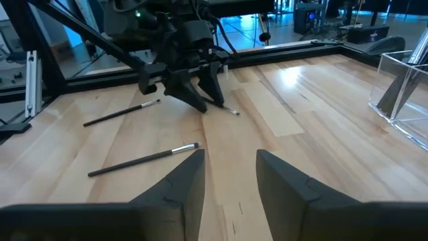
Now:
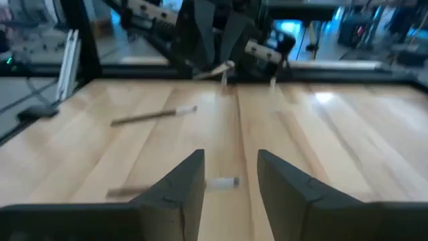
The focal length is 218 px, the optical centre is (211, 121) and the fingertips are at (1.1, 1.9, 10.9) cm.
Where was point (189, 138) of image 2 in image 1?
[156, 124]
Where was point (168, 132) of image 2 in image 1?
[136, 122]
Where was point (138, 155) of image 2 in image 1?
[112, 144]
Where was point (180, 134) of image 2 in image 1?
[148, 122]
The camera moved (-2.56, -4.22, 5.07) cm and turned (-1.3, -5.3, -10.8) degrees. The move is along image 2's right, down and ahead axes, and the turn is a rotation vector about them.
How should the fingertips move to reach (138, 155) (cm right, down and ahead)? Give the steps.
Same point in image 1: (112, 144)
Lens distortion: small
Corrected for the turn = (112, 144) rotated by (1.3, 5.3, 10.8) degrees = (133, 122)
Shift in y = 122 - 155 = -33 px
Pixels from centre = 122 - 121 = 1 px
Depth = (focal length * move down - pixels from centre * move ahead) / shift = (218 * (-4.22) - 1 * 5.07) / (-33) = (-919.96 - 5.07) / (-33) = -925.03 / (-33) = 28.0 cm
Right of the camera = (x - centre x) * depth / focal length = (138 - 211) * 28.0 / 218 = -9.4 cm
Down from the camera = (y - centre y) * depth / focal length = (155 - 121) * 28.0 / 218 = 4.4 cm
Offset = (right, down, depth) - fingertips = (-9.4, 4.4, 28.0) - (1.1, 1.9, 10.9) = (-10.5, 2.5, 17.1) cm
Is that point where the fingertips would close? no
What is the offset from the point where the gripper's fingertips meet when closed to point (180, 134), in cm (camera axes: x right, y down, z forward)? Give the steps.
Same point in image 1: (148, 122)
Lens distortion: small
Corrected for the turn = (148, 122) rotated by (1.3, 5.3, 10.8) degrees = (171, 107)
Shift in y = 107 - 134 = -27 px
Pixels from centre = 107 - 121 = -14 px
Depth = (focal length * move down - pixels from centre * move ahead) / shift = (218 * (-4.22) - (-14) * 5.07) / (-27) = (-919.96 - (-70.98)) / (-27) = -848.98 / (-27) = 31.4 cm
Right of the camera = (x - centre x) * depth / focal length = (180 - 211) * 31.4 / 218 = -4.5 cm
Down from the camera = (y - centre y) * depth / focal length = (134 - 121) * 31.4 / 218 = 1.9 cm
Offset = (right, down, depth) - fingertips = (-4.5, 1.9, 31.4) - (1.1, 1.9, 10.9) = (-5.6, 0.0, 20.5) cm
Is that point where the fingertips would close? no
